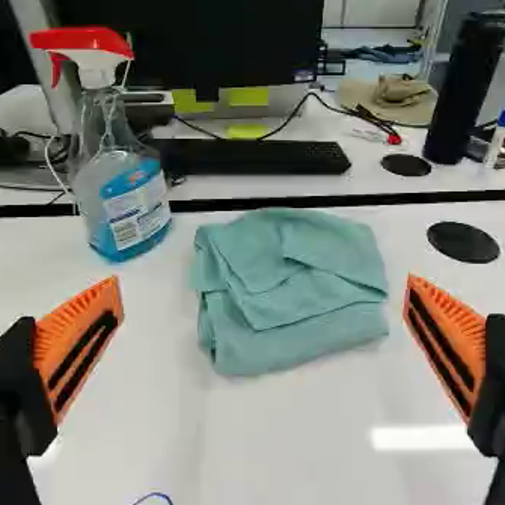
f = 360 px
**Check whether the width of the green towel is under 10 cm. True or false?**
false

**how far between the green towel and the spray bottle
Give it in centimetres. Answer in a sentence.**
The distance of the green towel from the spray bottle is about 24.2 cm.

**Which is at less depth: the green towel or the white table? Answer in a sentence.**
Of the white table and the green towel, the one nearer the lens is the white table.

